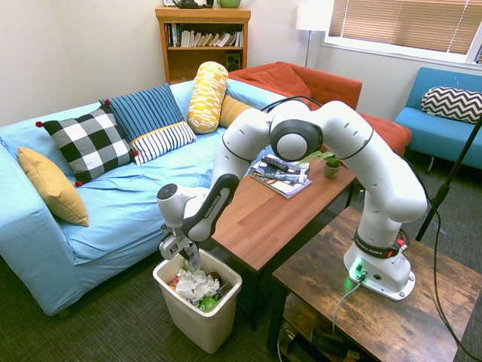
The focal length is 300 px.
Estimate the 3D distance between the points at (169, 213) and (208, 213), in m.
0.150
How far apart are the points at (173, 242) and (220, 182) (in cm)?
33.0
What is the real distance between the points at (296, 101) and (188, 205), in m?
0.437
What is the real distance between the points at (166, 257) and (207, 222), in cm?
25.4
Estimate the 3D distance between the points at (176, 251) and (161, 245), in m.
0.071
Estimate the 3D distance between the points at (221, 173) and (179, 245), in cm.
36.8
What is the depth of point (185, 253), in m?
1.093
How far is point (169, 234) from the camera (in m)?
0.997
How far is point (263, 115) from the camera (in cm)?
76.2
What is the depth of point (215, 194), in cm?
81.8
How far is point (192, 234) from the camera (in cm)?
87.5
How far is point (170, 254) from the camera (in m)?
1.016
